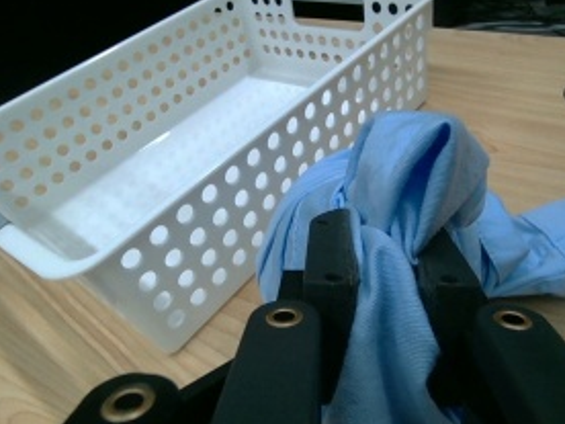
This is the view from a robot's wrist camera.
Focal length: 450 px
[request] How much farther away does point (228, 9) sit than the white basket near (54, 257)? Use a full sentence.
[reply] How much farther point (228, 9) is than the white basket near (54, 257) from the camera: 0.238 m.
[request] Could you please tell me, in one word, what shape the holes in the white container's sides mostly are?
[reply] Round
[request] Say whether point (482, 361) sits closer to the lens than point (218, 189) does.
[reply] Yes
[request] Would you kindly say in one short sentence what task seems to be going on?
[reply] The gripper seems to be moving a piece of blue fabric beside a white basket, perhaps to put it in.
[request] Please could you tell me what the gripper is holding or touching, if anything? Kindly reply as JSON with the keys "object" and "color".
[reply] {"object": "cloth", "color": "blue"}
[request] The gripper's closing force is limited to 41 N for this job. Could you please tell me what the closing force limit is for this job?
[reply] It is 41 N.
